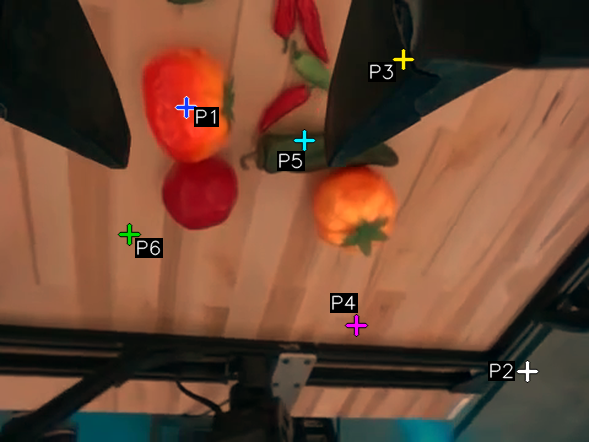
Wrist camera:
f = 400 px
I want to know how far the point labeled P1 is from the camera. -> Approximately 26.4 cm.
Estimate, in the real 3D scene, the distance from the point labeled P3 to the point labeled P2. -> Approximately 290.2 cm.
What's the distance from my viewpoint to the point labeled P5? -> Approximately 34.0 cm.
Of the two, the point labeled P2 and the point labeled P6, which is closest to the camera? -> The point labeled P6.
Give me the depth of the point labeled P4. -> Approximately 54.4 cm.
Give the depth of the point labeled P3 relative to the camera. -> Approximately 6.3 cm.
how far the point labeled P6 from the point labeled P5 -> Approximately 20.6 cm.
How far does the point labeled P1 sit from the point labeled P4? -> Approximately 38.8 cm.
